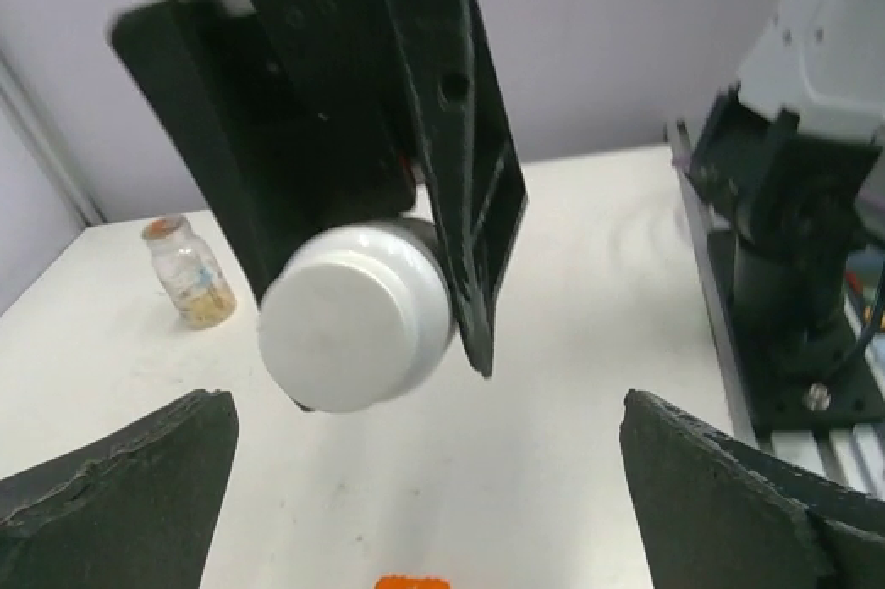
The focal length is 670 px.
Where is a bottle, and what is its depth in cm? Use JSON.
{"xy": [188, 269], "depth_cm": 56.5}
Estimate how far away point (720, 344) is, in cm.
43.4
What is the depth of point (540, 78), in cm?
66.8
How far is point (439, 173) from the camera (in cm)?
18.2
